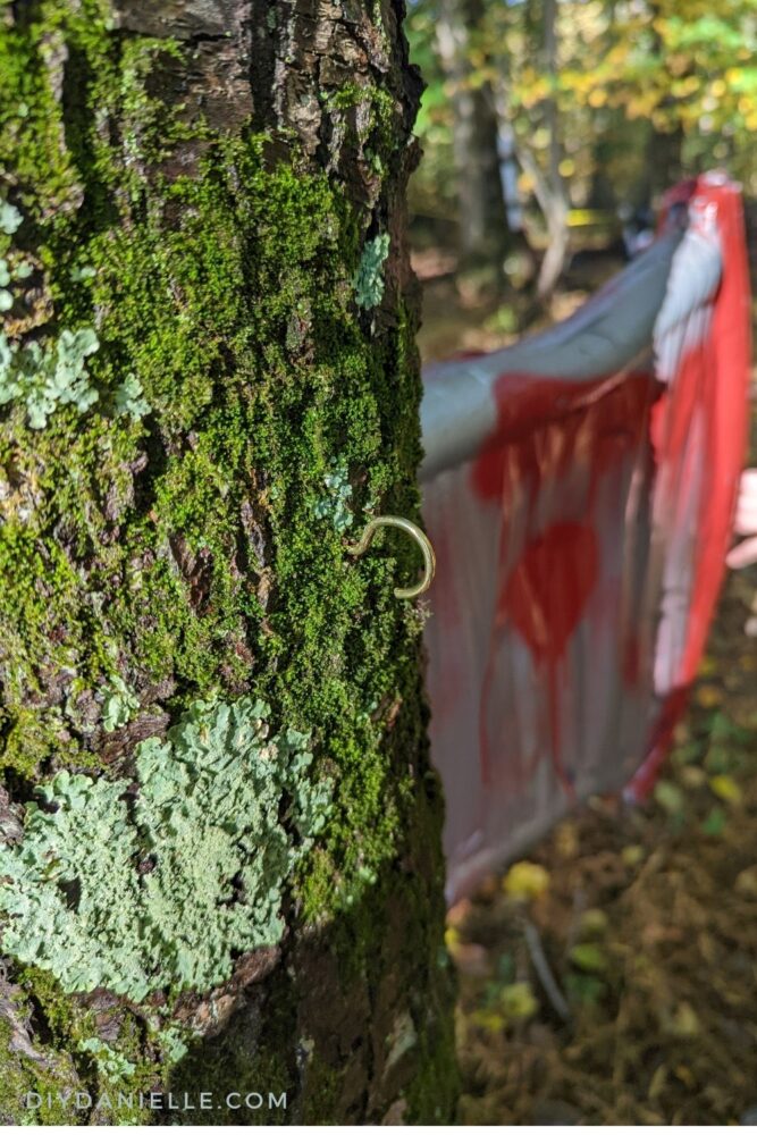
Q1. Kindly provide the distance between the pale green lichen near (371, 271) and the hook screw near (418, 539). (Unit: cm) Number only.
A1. 7.6

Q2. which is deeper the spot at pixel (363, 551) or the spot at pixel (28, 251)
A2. spot at pixel (363, 551)

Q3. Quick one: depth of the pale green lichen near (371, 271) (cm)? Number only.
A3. 29.9

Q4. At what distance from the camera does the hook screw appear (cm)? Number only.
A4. 32.0

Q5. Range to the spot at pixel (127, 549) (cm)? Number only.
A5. 27.6

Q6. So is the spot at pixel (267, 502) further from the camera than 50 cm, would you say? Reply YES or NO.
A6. NO.

